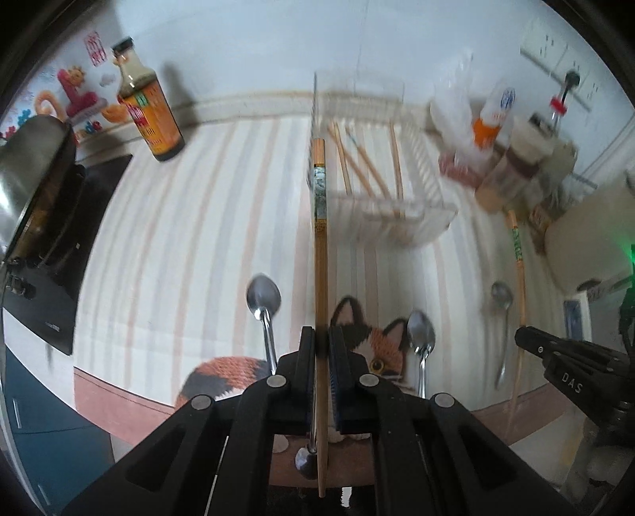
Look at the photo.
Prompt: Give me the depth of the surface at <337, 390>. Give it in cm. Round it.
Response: 8

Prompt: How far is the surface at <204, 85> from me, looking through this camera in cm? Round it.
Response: 31

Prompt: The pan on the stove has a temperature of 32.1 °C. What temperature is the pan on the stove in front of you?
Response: It is 32.1 °C.

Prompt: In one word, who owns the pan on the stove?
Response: Unknown

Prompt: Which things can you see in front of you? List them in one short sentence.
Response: I can see chopsticks, metal spoons, a clear plastic basket, bottles, a pan on a stove and a striped mat.

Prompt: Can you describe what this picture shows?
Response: A black gripper is over a kitchen counter with a striped mat, where chopsticks, spoons and a clear basket lie near bottles and a stove with a pan.

